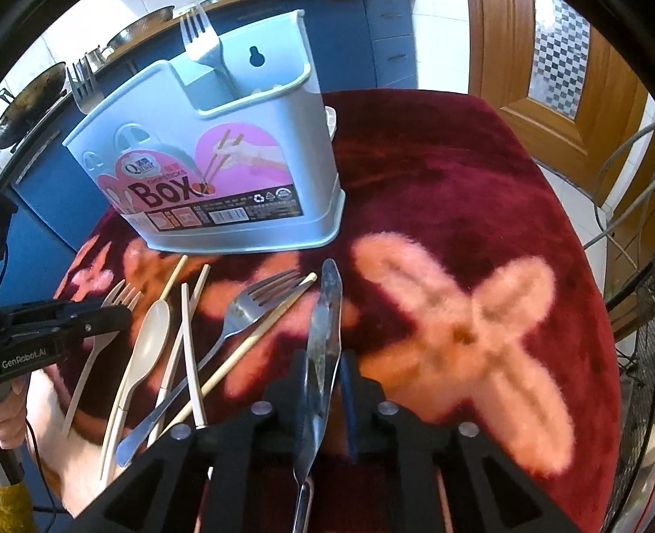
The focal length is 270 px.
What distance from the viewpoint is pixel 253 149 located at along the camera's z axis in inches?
4.75

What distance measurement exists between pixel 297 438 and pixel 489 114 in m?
0.39

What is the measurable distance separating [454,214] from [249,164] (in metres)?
0.14

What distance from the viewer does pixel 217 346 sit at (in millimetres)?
134

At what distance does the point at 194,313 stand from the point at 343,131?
0.23 metres

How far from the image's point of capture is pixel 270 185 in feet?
0.46

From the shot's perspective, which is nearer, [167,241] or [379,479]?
[379,479]

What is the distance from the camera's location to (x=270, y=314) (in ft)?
0.48

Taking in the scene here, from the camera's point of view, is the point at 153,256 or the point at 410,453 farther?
the point at 153,256

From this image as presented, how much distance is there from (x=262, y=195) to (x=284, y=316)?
7.1 centimetres

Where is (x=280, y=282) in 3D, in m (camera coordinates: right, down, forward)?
(-0.027, 0.009, 0.156)

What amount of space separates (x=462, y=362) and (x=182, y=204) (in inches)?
7.45

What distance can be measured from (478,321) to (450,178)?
0.13 meters

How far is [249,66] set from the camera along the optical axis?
0.13 metres

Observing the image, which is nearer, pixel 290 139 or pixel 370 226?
pixel 290 139

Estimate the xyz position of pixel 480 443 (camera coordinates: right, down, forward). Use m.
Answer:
(0.046, 0.050, 0.056)

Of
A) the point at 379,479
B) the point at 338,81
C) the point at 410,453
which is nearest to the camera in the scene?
the point at 410,453

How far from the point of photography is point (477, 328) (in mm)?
124

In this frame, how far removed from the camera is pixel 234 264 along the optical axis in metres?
0.18

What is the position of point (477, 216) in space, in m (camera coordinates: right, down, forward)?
(0.109, -0.038, 0.170)

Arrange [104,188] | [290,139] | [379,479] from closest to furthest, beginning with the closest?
[379,479], [290,139], [104,188]

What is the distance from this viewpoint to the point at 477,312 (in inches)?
5.13

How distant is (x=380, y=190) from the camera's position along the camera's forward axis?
0.656ft
